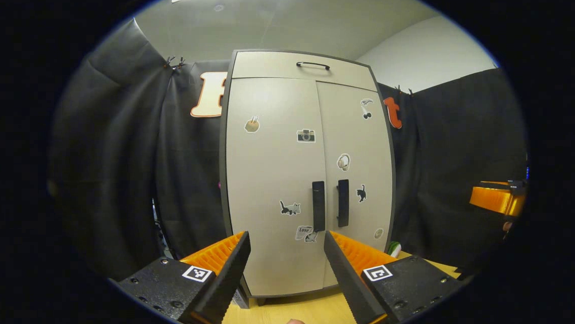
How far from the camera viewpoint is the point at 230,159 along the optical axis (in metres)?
0.353

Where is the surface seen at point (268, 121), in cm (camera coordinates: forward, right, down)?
(37.8, -4.5, -11.1)

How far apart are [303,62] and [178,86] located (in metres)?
0.680

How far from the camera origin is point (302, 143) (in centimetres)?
38.7

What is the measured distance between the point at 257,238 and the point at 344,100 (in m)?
0.490

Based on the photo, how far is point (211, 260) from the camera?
0.084 metres

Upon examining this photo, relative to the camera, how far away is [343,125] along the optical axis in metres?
0.415

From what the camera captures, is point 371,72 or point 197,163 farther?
point 197,163

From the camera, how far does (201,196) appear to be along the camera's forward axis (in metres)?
0.653

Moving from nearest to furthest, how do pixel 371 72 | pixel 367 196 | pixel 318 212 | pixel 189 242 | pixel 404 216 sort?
pixel 318 212
pixel 367 196
pixel 371 72
pixel 189 242
pixel 404 216

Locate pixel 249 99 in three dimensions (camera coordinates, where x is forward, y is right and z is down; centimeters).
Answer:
(37.7, -9.8, -18.2)

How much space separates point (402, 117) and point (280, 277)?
122.6 cm

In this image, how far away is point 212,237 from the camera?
65.3cm

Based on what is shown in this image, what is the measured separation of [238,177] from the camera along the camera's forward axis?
0.352 meters

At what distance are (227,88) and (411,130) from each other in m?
1.152

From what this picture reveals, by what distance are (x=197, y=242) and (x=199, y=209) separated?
21.0 centimetres

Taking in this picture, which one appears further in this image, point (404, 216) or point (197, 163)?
point (404, 216)

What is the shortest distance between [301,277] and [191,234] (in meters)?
0.576

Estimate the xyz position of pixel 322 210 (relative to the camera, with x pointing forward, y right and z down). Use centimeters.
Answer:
(35.8, 8.2, 12.9)

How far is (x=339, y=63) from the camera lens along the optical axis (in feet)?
1.481

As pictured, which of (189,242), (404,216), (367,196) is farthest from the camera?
(404,216)

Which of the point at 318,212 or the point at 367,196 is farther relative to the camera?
the point at 367,196

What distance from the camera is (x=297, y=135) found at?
0.387 metres
